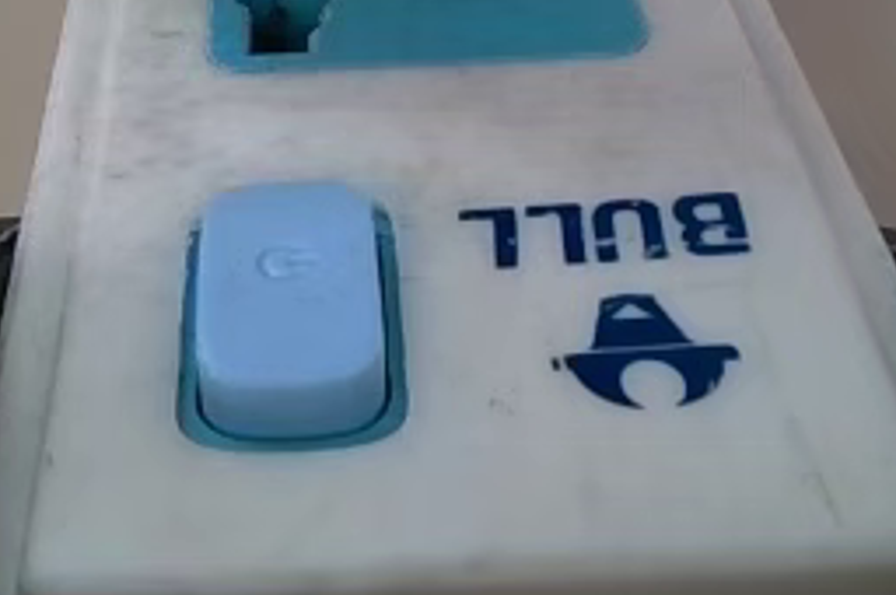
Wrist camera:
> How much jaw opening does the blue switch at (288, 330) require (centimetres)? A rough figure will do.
About 1 centimetre, judging by the image.
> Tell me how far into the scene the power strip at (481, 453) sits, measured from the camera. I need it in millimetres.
The depth is 70 millimetres.
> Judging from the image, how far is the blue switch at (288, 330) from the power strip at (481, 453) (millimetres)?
Straight line: 12 millimetres.
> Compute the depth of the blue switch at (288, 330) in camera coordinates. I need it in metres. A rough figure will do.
Around 0.07 metres.
